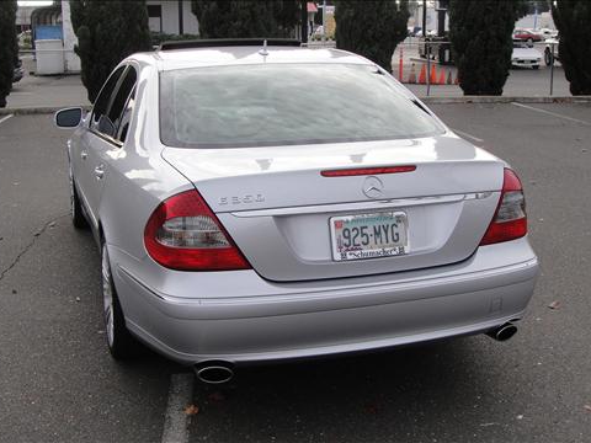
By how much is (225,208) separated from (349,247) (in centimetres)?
51

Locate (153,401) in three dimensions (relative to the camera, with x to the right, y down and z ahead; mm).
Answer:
(-660, 837, 3749)

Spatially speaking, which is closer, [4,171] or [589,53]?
[4,171]

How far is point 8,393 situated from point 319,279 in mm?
1728

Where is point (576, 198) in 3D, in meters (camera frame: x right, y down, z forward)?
(2.79, -0.23, 8.00)

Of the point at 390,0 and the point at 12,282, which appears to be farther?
the point at 390,0

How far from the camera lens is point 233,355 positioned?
124 inches

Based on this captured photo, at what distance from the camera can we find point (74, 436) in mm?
3445

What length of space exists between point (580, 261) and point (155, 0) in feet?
131

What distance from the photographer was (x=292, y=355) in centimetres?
317

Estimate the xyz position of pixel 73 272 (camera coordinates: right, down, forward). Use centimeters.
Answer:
(-160, 37, 582)

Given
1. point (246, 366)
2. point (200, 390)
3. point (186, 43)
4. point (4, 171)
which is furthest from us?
point (4, 171)

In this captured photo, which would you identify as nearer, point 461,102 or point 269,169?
point 269,169

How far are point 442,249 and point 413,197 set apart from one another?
0.26 metres

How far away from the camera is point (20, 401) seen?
3773mm

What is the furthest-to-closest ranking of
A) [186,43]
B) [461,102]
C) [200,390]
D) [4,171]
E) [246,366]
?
1. [461,102]
2. [4,171]
3. [186,43]
4. [200,390]
5. [246,366]

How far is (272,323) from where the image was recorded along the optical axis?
3106mm

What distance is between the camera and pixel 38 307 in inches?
201

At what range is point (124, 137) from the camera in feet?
13.7

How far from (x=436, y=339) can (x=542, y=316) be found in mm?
1674

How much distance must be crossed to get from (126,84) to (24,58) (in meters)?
41.5

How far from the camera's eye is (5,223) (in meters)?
7.44

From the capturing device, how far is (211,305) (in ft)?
10.1
